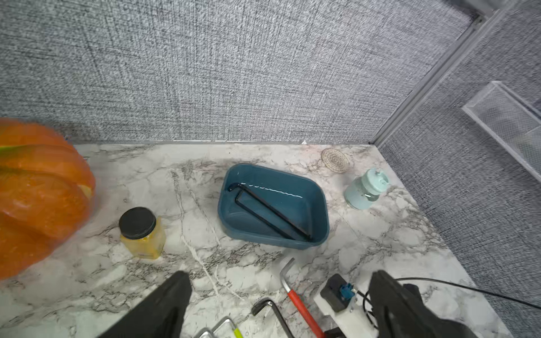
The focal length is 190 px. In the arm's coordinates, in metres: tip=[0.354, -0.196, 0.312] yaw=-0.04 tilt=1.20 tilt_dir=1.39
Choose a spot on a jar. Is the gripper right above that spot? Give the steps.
Jar: pixel (141, 230)
Spot straight below the gripper: (217, 324)
Gap right in the picture ~ -0.131 m
Gap up in the picture ~ 0.091 m
Picture right, in the arm's axes = (cos(yaw), sin(yaw)) = (cos(-0.04), sin(-0.04)) = (0.999, -0.040)
Picture up, in the arm's axes = (-sin(yaw), cos(yaw)) = (0.040, 0.999)
Move = gap right * picture right + gap up * picture up = -0.131 * (0.999, -0.040) + 0.091 * (0.040, 0.999) = (-0.127, 0.096) m
New position = tip + move = (0.354, -0.196) + (-0.127, 0.096) = (0.227, -0.100) m
Distance to move = sqrt((-0.127)**2 + 0.096**2) = 0.159 m
Lined up (within 0.02 m)? 0.159 >= 0.02, so no
